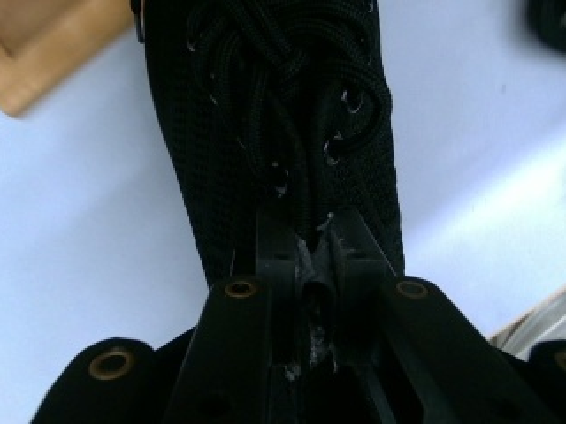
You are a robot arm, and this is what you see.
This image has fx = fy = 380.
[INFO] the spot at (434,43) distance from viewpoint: 0.199 m
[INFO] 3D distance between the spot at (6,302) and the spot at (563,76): 0.326 m
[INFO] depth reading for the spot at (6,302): 0.209 m
